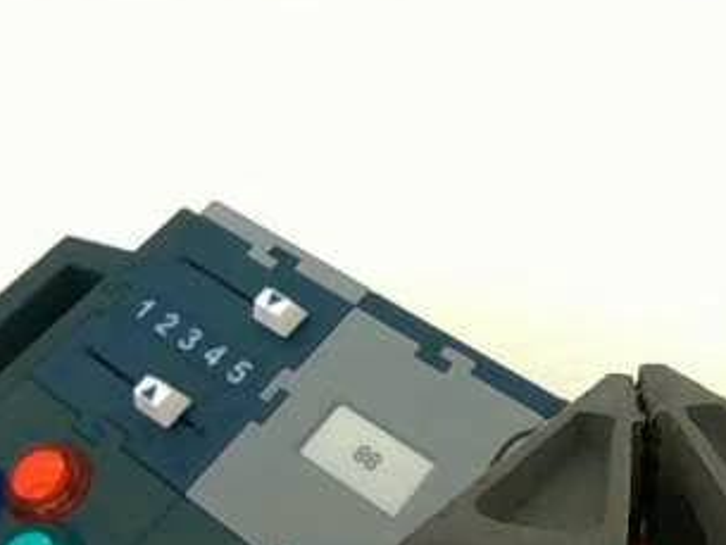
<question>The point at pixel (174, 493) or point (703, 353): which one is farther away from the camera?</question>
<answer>point (703, 353)</answer>
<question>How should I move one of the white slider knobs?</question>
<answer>Slide it gently along its slot.</answer>
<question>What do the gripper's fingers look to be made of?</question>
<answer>Probably dark plastic or rubber.</answer>
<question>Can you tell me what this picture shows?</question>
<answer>A blue and grey control panel with sliders, buttons and a small screen sits against a pale background, with dark gripper fingers at the lower right.</answer>
